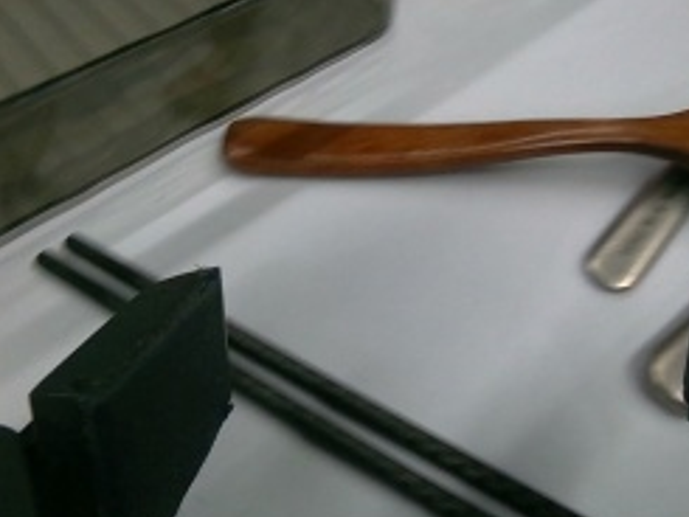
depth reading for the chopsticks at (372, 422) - 12.6 cm
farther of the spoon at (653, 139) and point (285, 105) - Point (285, 105)
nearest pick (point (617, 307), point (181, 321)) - Point (181, 321)
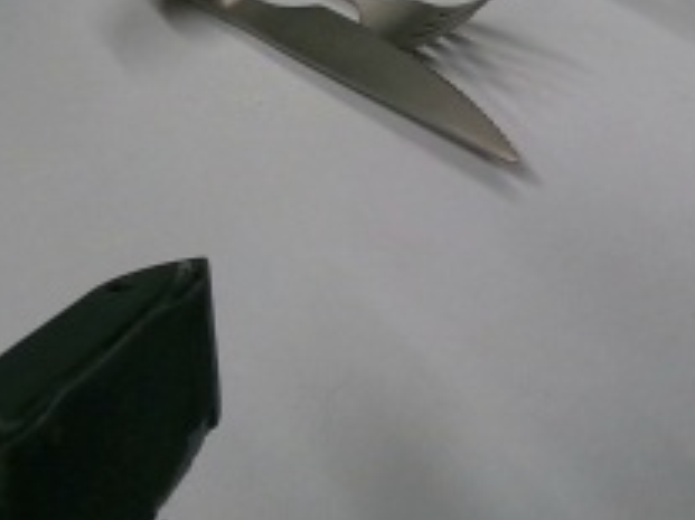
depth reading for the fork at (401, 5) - 21.9 cm
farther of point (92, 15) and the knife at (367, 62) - Point (92, 15)
